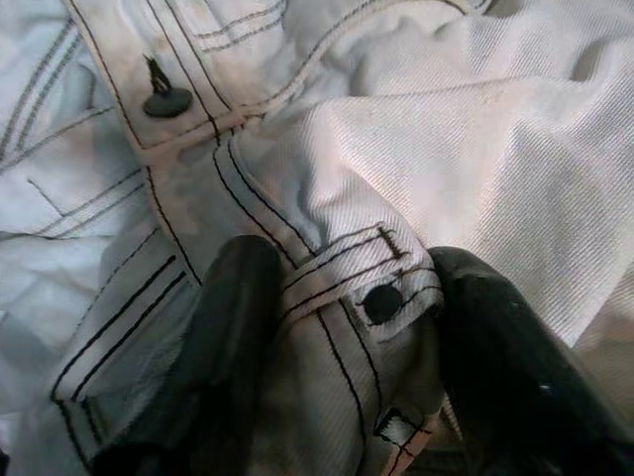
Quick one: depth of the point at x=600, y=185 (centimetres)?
The depth is 9.8 centimetres.

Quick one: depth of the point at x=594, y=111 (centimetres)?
The depth is 10.6 centimetres.

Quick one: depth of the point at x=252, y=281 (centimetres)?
The depth is 7.5 centimetres.

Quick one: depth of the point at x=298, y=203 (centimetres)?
The depth is 9.4 centimetres.

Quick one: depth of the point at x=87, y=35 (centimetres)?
The depth is 12.5 centimetres.

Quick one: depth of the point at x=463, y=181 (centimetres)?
The depth is 10.7 centimetres.

